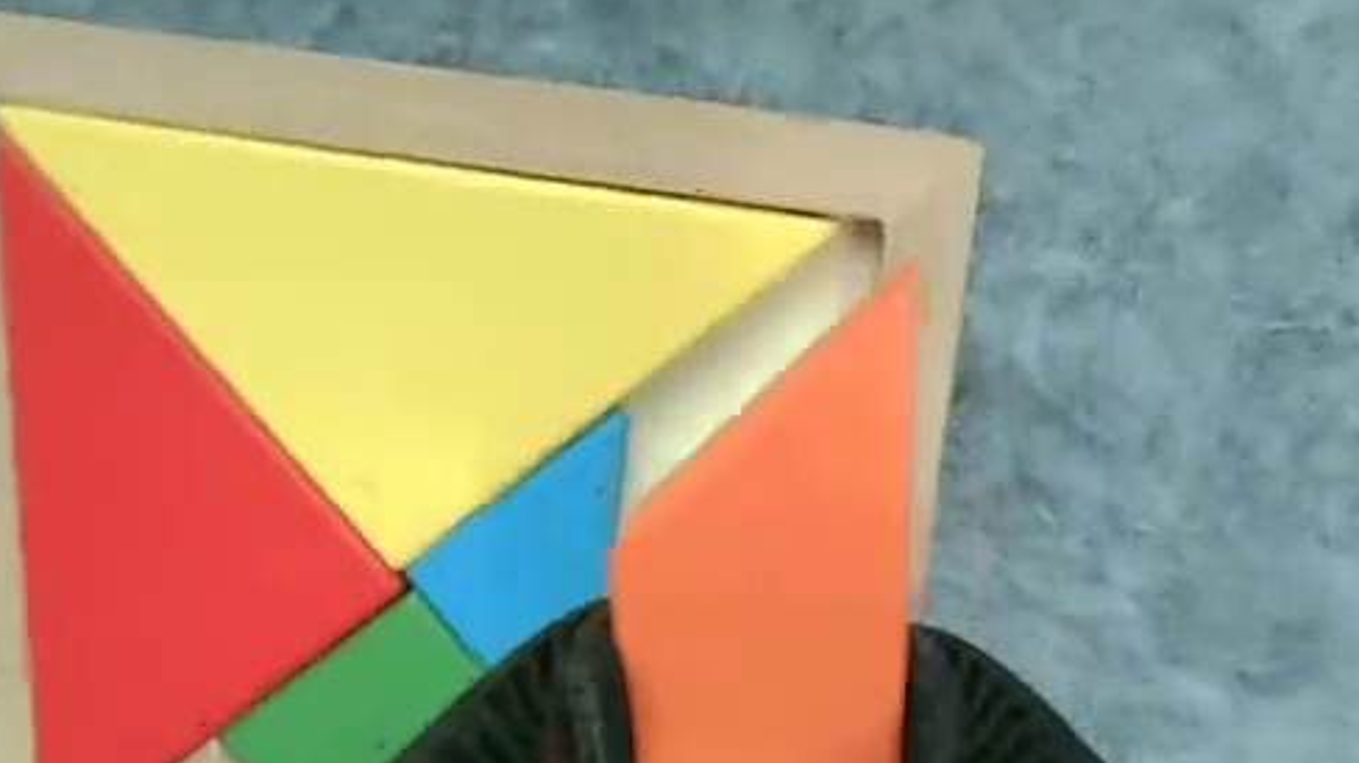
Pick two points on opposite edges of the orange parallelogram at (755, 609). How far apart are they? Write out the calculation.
Real size ~ 2.8 cm
Edges: (610, 607), (908, 613)
Size in pixels = sqrt((908 - 610)**2 + (613 - 607)**2) = 298 px
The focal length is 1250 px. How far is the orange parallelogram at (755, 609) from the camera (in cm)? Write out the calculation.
Distance from the camera = focal length * real size / size in pixels = 1250 * 2.8 / 298 = 11.7 cm
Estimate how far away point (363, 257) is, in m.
0.145
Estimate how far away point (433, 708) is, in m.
0.160
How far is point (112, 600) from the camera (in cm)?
15.9
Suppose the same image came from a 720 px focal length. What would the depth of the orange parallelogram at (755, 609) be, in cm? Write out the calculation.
Distance from the camera = focal length * real size / size in pixels = 720 * 2.8 / 298 = 6.8 cm
